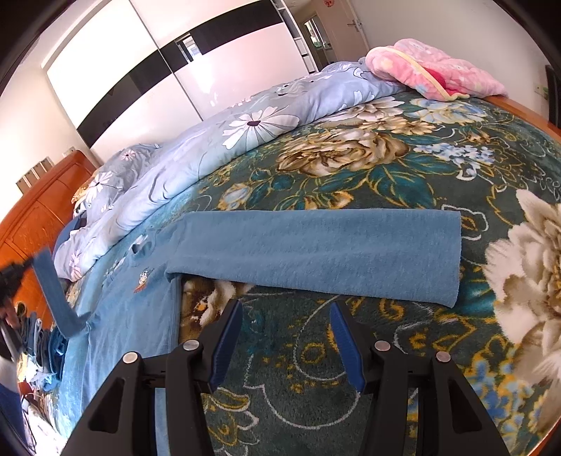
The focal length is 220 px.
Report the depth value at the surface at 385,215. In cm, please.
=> 18.0 cm.
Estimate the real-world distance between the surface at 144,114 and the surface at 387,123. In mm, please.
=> Looks like 1865 mm.
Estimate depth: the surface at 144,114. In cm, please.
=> Roughly 125.9 cm.
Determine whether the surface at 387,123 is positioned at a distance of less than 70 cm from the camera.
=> yes
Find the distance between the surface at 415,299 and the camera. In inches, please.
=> Depth: 5.4 in.
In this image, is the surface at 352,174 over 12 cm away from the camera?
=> yes
